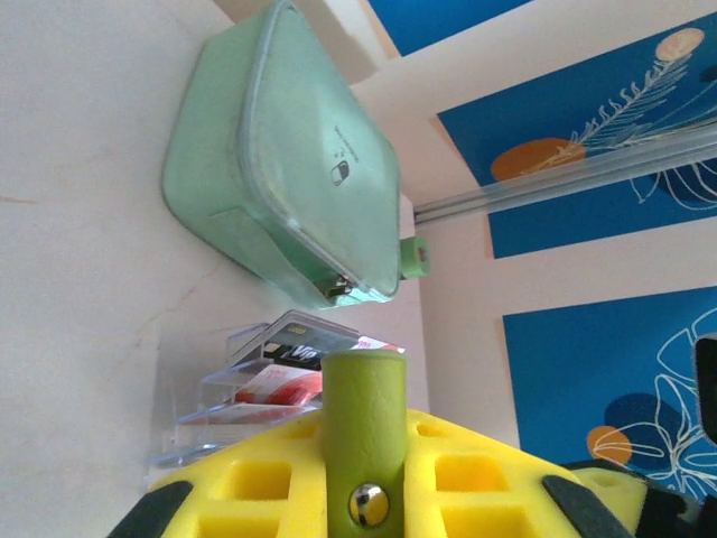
Prompt: What's the camera depth reading for the spot at pixel x=118, y=112 in cm?
Response: ~32.2 centimetres

Prompt: Compared with the spot at pixel x=398, y=520, is the spot at pixel x=409, y=113 closer to the camera?
Response: no

Prompt: What is the depth separation between the spot at pixel x=155, y=480 and the spot at pixel x=161, y=173, the farther of the two in cm?
Response: ~5.6 centimetres

Prompt: What's the depth of the spot at pixel x=225, y=64 in this frame in cm?
Response: ~37.2 centimetres

Prompt: Report the depth value at the spot at pixel x=63, y=349. In cm, please.
Response: ~25.8 centimetres

Prompt: how far the spot at pixel x=63, y=349 from the spot at pixel x=409, y=113
In cm, please.
Response: ~54.7 centimetres

Prompt: Say how far the spot at pixel x=225, y=64 is from the spot at pixel x=118, y=112. In cm, please.
Response: ~10.0 centimetres

